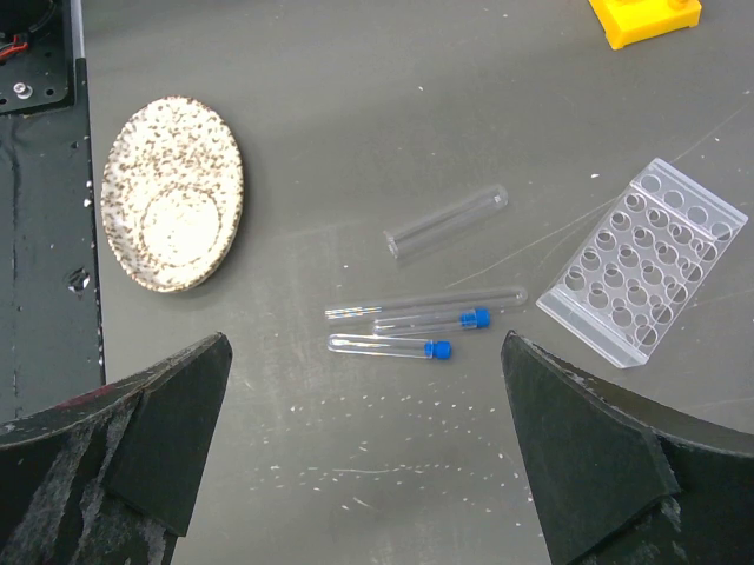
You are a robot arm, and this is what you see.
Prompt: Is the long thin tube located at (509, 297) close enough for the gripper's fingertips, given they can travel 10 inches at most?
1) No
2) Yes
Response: 2

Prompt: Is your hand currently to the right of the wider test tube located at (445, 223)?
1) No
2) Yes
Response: 1

